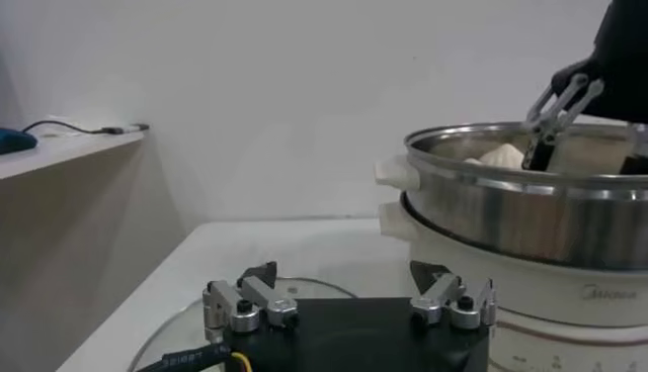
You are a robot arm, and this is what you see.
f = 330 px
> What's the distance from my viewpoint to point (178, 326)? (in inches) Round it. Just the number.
17
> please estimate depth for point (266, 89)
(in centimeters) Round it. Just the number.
66
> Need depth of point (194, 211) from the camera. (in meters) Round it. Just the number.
0.74
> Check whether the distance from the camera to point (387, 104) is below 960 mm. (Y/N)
Y.
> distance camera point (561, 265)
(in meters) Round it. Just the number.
0.25
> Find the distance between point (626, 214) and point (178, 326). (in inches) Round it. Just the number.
18
